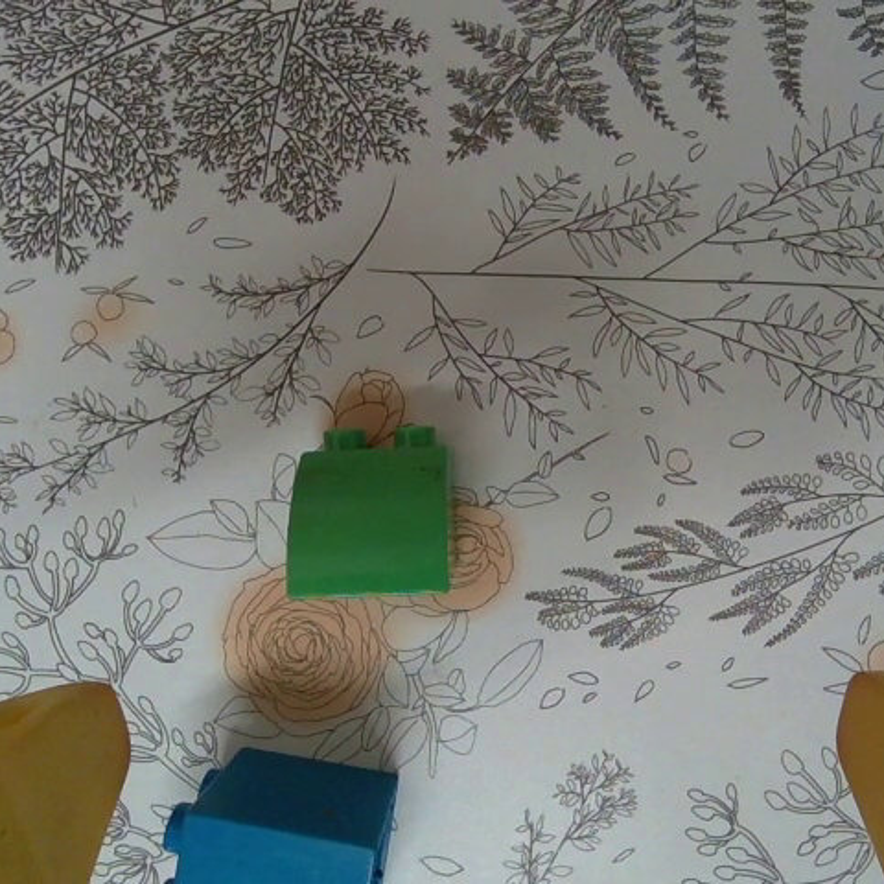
1. Suppose the blue brick at pixel (x=286, y=829) and a cup placed at the exact middle of the image trade positions. Which way does the blue brick at pixel (x=286, y=829) travel, left or right?
right
2. To get rid of the blue brick at pixel (x=286, y=829) with a single half-width crop, which side should I cut away, right or left?
left
